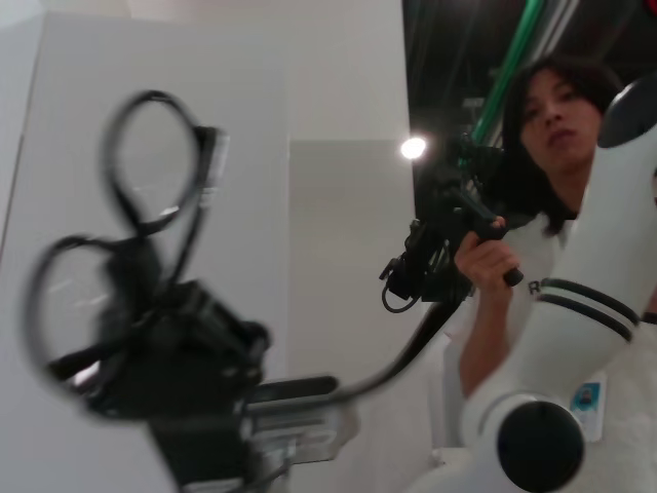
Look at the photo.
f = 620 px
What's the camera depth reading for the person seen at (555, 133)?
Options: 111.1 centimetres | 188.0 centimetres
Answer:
111.1 centimetres
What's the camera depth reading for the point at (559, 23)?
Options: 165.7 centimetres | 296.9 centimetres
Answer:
296.9 centimetres
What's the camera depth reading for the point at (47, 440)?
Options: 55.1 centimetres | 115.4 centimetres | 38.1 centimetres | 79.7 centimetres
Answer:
79.7 centimetres
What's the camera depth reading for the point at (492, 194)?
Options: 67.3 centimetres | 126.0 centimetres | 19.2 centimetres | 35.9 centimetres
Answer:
126.0 centimetres
